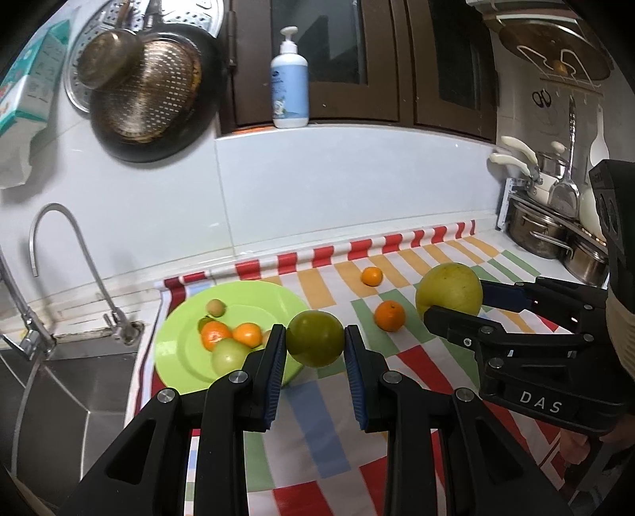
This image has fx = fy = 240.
**Question:** To get to the small orange at pixel (x=389, y=316), must the big orange at pixel (x=214, y=330) move right or left in the picture?
Options: right | left
**Answer:** right

**Question:** The green plate at pixel (x=181, y=361) needs to end up where the small orange at pixel (x=389, y=316) is; how far left/right, up/down and forward/back should it go by the camera's axes?
Options: 264mm to the right / 58mm up / 33mm forward | 264mm to the left / 58mm up / 33mm forward | 264mm to the right / 58mm down / 33mm forward | 264mm to the left / 58mm down / 33mm forward
**Answer:** 264mm to the right / 58mm up / 33mm forward

**Question:** With the gripper camera view in mind, would the small orange at pixel (x=389, y=316) be wider than 70mm?
Options: No | Yes
**Answer:** No

